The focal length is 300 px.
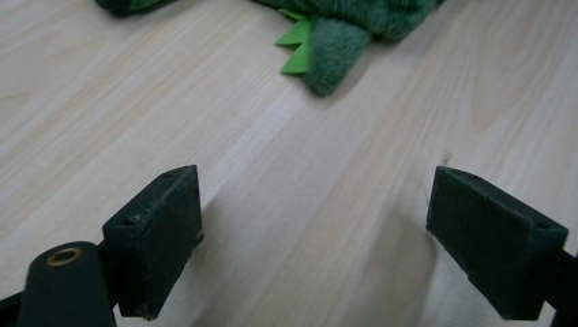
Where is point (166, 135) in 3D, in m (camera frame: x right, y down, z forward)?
(-0.050, -0.011, 0.120)

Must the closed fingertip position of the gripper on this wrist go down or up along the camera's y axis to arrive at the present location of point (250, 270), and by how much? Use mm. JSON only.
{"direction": "down", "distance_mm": 28}

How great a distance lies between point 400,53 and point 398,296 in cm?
10.7

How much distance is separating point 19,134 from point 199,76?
0.075 meters

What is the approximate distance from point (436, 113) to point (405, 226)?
53 millimetres

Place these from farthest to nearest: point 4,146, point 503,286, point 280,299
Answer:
1. point 4,146
2. point 280,299
3. point 503,286

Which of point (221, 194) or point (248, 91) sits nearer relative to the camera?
point (221, 194)

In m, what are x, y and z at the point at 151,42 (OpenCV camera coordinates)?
(-0.066, -0.059, 0.142)

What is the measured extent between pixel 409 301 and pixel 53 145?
144 mm

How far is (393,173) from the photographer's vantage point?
0.372ft

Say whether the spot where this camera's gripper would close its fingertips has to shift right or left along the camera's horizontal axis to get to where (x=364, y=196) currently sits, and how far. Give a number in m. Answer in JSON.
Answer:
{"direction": "right", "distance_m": 0.018}

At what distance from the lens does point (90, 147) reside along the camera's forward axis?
0.383ft

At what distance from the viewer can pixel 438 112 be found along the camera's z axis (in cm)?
12.6

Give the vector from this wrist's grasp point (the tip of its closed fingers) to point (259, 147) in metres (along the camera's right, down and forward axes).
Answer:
(-0.021, -0.014, 0.004)

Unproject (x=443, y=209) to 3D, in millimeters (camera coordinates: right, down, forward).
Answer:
(43, 13, 82)

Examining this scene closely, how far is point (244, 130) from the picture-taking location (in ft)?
0.398

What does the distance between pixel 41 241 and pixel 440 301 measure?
0.442 ft

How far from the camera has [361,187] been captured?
0.111 m

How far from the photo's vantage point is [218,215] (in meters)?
0.106

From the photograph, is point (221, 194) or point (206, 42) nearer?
point (221, 194)

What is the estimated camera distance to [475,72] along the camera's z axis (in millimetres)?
136

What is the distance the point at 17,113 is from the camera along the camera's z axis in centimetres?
12.3

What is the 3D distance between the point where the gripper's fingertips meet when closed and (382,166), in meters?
0.027

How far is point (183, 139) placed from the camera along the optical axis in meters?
0.119

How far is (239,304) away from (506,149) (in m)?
0.118

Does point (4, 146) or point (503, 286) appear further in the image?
point (4, 146)

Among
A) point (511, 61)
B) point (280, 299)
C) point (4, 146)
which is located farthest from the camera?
point (511, 61)
